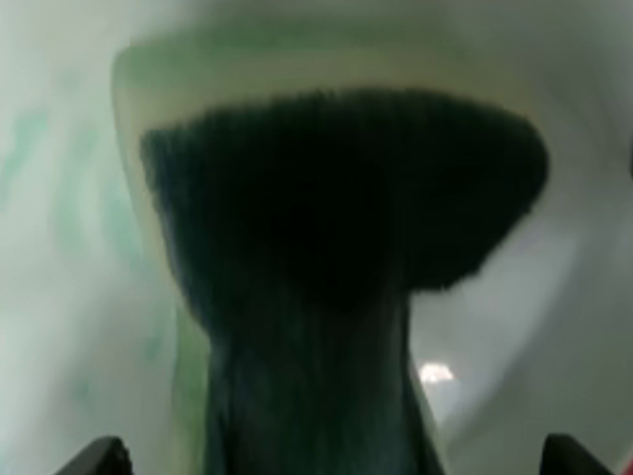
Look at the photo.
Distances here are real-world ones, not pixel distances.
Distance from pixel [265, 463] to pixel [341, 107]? 50 millimetres
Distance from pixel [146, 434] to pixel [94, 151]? 51 millimetres
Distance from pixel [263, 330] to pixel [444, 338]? 57 millimetres
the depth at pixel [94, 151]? 126 millimetres
